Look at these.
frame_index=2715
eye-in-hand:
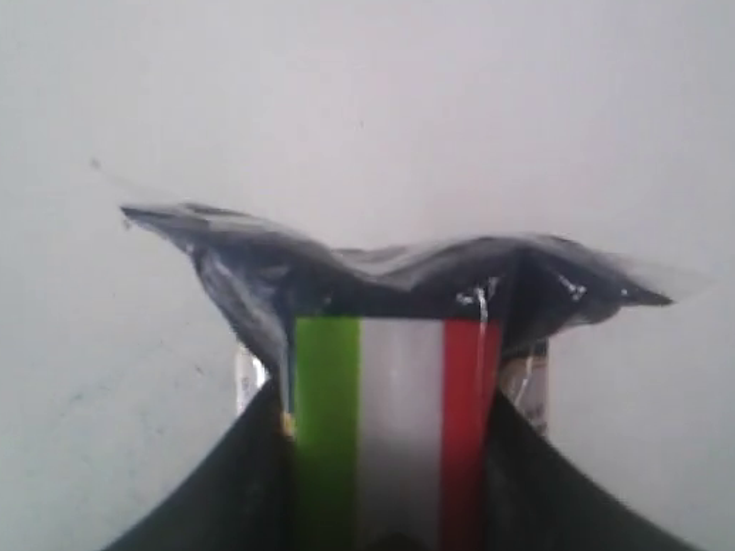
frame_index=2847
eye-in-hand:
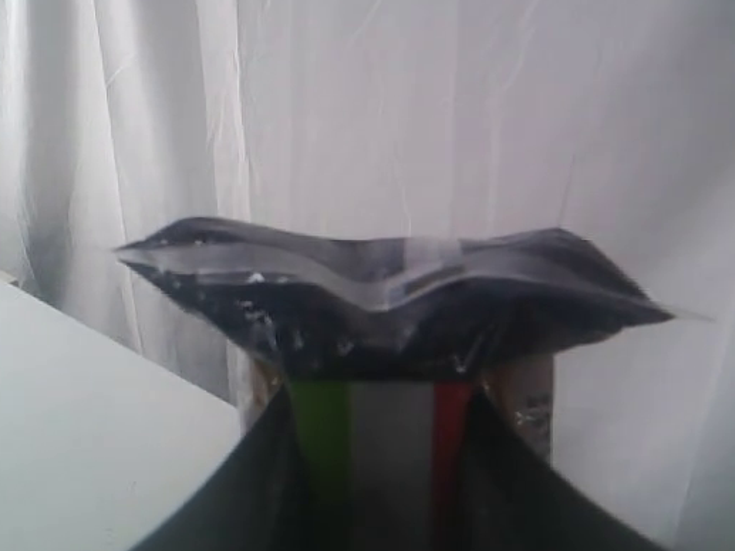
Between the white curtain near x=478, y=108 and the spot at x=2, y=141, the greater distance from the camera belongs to the spot at x=2, y=141.
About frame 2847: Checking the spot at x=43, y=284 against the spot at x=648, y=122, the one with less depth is the spot at x=648, y=122.
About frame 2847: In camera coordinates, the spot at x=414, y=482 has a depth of 10 centimeters.
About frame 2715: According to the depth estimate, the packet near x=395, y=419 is 11 centimeters from the camera.
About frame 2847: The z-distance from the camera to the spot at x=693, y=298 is 57 centimeters.
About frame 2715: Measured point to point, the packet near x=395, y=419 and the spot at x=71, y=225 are 16 centimeters apart.
